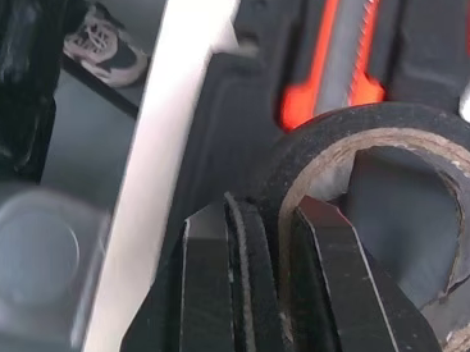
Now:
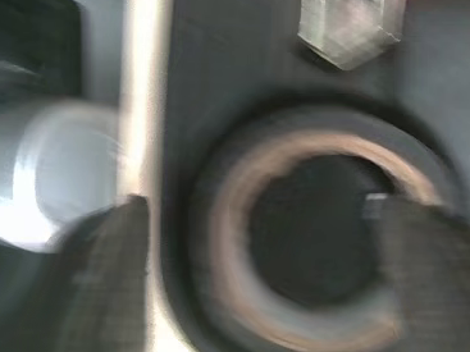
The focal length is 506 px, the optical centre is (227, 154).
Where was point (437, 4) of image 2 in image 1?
[378, 172]
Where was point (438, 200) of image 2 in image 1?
hidden
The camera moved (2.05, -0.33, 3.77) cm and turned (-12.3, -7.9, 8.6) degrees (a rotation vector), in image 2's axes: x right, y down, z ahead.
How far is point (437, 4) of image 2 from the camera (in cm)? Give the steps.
Match in image 1: (378, 172)
Lens distortion: small
Without the rotation = (378, 172) rotated by (12.3, 7.9, -8.6) degrees = (455, 30)
Disparity in y = 30 − 4 = 26 px
Pixels from centre = 30 − 154 = -124 px
Depth = (focal length × move down − pixels from centre × move ahead) / disparity = (506 × (-0.33) − (-124) × 3.77) / 26 = (-166.98 − (-467.48)) / 26 = 300.5 / 26 = 11.6 cm
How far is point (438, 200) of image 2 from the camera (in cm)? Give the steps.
Match in image 1: hidden, so can't triangulate
Depth ≈ 10.2 cm
